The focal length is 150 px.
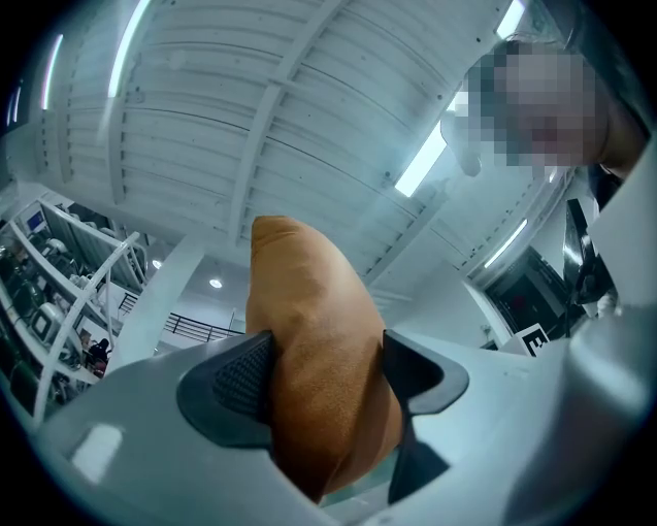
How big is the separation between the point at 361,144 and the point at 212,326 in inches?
297.01

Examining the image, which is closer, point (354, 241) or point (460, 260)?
point (354, 241)

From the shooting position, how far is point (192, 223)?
1498 millimetres

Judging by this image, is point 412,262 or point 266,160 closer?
point 266,160

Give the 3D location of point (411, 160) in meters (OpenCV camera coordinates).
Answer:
(0.665, -0.822, 1.014)

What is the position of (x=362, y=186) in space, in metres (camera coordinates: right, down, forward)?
(0.360, -0.811, 1.506)

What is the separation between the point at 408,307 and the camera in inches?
114.03

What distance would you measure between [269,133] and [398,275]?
2.70 metres

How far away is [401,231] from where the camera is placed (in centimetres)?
196.2

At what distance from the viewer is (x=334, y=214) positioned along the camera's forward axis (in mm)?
1707

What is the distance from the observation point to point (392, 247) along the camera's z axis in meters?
2.12

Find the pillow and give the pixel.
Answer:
(318,381)

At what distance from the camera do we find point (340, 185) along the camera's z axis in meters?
1.48

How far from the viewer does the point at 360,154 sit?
50.16 inches

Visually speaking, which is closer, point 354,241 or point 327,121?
point 327,121

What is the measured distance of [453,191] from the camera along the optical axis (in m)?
1.56

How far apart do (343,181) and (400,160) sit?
637 millimetres

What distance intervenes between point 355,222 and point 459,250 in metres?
2.16
